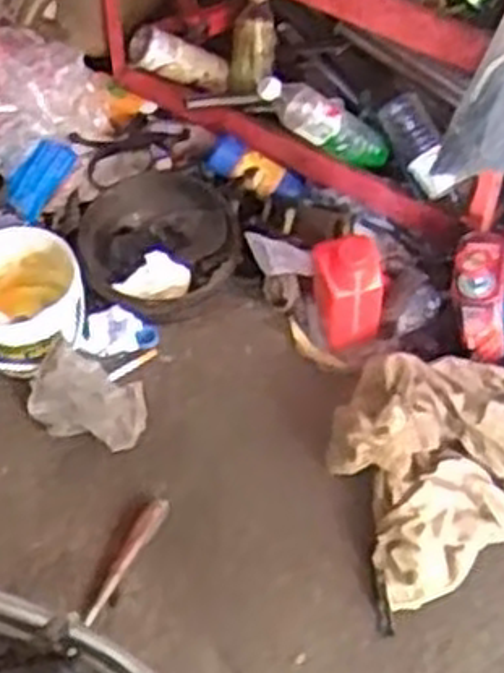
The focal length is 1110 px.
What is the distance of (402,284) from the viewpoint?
1559 millimetres

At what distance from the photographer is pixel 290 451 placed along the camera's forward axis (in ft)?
4.867

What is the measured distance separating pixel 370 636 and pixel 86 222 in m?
0.710

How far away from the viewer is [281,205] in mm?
1646

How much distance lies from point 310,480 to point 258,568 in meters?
0.132

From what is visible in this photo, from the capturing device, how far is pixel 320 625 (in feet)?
4.461

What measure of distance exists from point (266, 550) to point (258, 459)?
0.125 meters

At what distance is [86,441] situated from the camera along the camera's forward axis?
1476 mm

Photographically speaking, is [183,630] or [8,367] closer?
[183,630]

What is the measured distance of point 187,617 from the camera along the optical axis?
4.510 feet

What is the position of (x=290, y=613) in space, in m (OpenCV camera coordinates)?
(0.045, 0.325, 1.368)

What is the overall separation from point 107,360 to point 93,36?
500mm

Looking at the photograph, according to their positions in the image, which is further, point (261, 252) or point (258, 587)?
point (261, 252)

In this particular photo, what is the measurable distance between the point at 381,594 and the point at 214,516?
8.90 inches

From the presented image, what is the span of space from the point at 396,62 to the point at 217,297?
1.427ft

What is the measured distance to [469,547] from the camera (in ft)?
4.588

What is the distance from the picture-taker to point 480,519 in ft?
4.619

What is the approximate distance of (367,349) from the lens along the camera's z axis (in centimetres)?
154.9

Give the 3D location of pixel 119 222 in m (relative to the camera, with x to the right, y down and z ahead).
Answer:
(-0.198, -0.169, 1.643)

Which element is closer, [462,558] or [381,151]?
[462,558]

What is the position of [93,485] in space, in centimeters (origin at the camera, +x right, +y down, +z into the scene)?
(-20.4, 18.9, 145.2)
